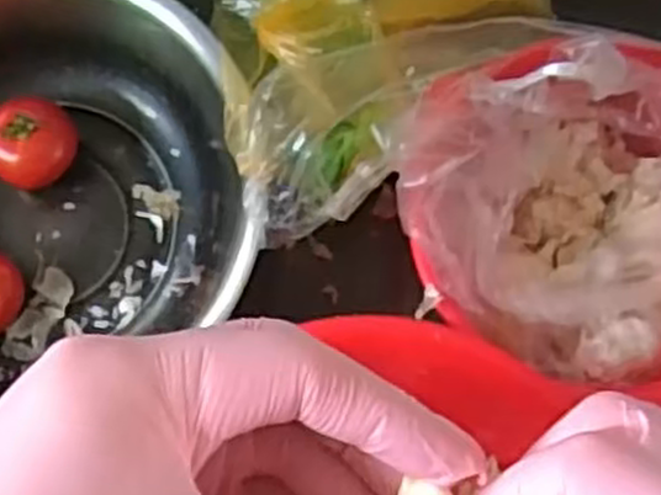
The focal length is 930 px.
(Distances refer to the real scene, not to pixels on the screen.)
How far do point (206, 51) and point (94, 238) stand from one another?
190 mm

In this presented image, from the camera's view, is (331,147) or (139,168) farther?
(139,168)

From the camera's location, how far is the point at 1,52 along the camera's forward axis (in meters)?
0.772

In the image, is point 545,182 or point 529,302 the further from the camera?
point 545,182

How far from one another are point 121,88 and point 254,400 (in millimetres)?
634

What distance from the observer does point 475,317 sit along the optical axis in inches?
25.65

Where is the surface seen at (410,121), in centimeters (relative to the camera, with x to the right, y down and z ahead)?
(5.3, -8.5, 62.7)

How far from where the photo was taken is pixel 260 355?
0.646 ft

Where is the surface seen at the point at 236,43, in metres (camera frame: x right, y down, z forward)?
(-0.072, -0.156, 0.708)

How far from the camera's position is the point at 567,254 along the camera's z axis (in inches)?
28.52

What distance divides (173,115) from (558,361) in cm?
36.4

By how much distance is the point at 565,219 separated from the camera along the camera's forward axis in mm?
729

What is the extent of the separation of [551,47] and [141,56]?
1.118 ft

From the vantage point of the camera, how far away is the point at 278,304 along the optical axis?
2.555ft

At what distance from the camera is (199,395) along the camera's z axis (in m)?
0.193

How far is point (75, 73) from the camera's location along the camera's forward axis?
0.796 m

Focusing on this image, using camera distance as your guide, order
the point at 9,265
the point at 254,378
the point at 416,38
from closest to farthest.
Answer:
the point at 254,378, the point at 416,38, the point at 9,265

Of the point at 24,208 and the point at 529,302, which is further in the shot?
the point at 24,208

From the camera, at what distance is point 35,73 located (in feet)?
2.594

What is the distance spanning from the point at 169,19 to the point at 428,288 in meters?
0.280

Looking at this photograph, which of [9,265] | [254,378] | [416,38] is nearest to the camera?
[254,378]

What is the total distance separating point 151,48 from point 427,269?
0.998ft

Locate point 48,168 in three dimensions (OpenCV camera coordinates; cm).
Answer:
(-22.6, -6.4, 73.9)
